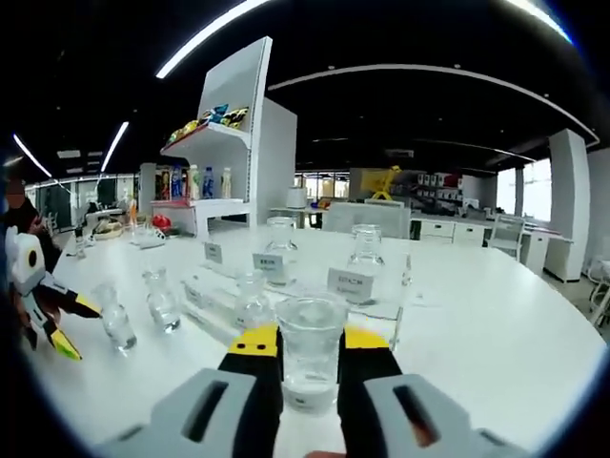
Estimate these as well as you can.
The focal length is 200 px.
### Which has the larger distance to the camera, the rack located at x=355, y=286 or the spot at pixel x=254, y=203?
the spot at pixel x=254, y=203

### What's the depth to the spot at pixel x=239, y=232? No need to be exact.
~97 cm

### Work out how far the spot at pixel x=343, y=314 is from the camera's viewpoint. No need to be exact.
~10 cm

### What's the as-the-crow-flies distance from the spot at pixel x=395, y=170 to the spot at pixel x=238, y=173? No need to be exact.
~193 cm

